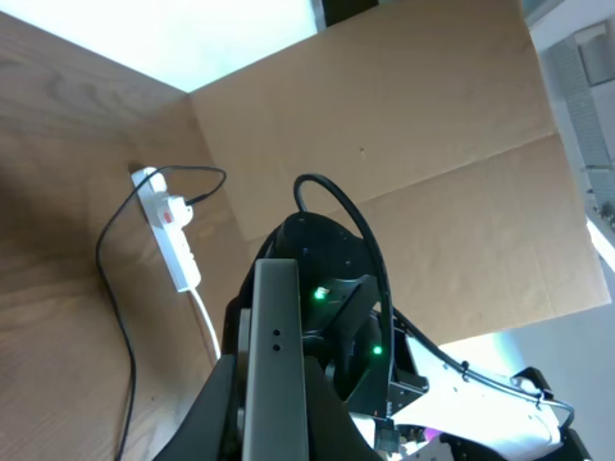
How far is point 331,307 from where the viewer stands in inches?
9.80

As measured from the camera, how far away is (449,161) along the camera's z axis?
99.2cm

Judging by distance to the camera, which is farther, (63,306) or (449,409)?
(63,306)

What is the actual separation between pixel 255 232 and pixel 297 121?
1.001 ft

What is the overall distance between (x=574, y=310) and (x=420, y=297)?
34.3cm

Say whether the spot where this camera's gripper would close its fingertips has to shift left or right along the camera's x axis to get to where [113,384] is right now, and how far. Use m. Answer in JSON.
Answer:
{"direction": "left", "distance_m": 0.214}

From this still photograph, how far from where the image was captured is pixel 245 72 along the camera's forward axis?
3.436 feet

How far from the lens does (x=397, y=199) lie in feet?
3.352

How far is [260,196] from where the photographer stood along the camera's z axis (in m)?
1.080

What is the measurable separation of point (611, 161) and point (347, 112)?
8.575 feet

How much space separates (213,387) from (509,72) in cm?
105.4

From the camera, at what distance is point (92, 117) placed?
0.603 meters

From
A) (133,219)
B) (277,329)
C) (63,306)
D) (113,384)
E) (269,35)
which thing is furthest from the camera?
(269,35)

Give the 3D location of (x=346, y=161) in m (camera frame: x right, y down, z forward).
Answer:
(0.094, -0.168, 1.032)

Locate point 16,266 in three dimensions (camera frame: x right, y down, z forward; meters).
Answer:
(-0.280, 0.035, 0.379)

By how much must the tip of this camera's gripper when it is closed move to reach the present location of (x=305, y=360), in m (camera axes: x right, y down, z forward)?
(0.007, -0.007, -0.007)

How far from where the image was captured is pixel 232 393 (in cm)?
7.4

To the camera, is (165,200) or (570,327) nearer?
(165,200)

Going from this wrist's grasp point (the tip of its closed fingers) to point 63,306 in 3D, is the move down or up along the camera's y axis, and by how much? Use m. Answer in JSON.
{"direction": "down", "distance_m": 0.047}

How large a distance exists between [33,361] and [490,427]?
406 mm

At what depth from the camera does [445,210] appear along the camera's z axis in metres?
1.007

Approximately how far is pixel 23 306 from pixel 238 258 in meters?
0.666

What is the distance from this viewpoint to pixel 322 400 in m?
0.072

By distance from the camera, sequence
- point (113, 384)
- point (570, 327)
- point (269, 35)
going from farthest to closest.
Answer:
point (570, 327), point (269, 35), point (113, 384)

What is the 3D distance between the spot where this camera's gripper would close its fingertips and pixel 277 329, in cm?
1.6

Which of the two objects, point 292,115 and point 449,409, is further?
point 292,115

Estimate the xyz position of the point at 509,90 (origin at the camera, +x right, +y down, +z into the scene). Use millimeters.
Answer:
(445, -311, 949)
